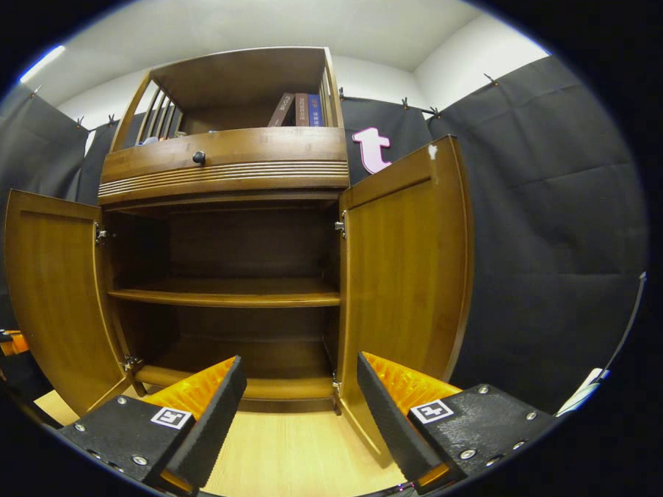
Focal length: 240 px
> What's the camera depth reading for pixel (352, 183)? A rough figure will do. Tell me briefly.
Looking through the camera, pixel (352, 183) is about 106 cm away.
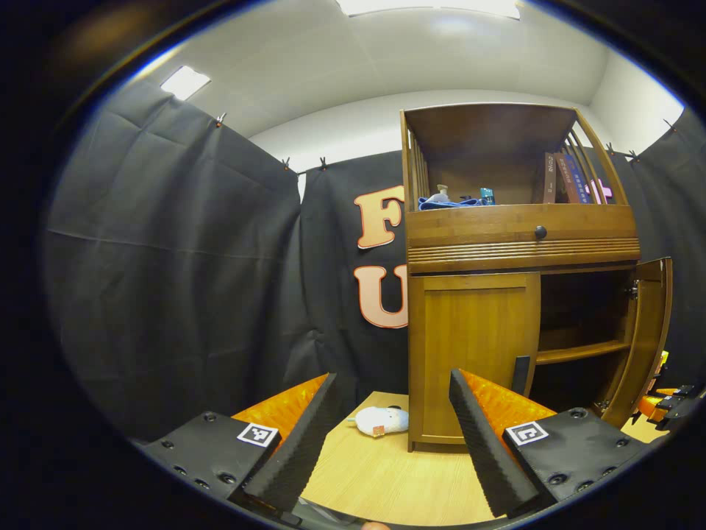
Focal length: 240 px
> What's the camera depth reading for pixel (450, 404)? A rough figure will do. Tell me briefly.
Looking through the camera, pixel (450, 404) is about 43 cm away.
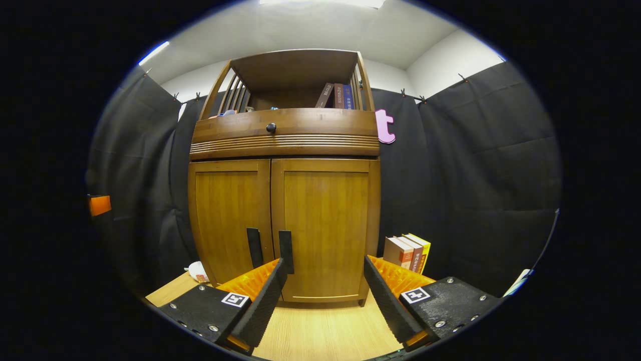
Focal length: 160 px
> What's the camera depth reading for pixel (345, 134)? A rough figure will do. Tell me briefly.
Looking through the camera, pixel (345, 134) is about 40 cm away.
